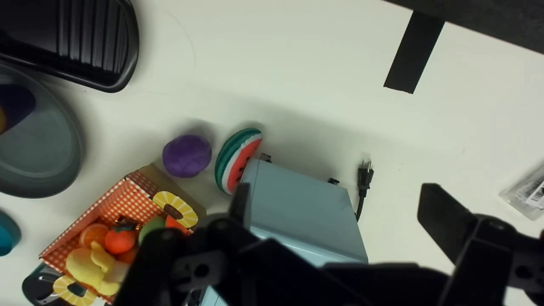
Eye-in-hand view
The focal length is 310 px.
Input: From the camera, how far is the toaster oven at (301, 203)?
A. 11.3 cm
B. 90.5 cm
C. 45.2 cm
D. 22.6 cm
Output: C.
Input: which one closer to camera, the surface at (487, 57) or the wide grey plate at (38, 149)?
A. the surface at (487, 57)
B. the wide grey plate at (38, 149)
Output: A.
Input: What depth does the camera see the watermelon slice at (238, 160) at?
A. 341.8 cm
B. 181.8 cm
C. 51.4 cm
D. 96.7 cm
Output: C.
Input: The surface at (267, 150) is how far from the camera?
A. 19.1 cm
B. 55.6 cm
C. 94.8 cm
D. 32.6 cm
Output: B.
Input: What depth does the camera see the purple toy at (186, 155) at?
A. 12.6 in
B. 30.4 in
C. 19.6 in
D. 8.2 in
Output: C.
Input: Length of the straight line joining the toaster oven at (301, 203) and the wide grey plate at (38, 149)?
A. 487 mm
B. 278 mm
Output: A.
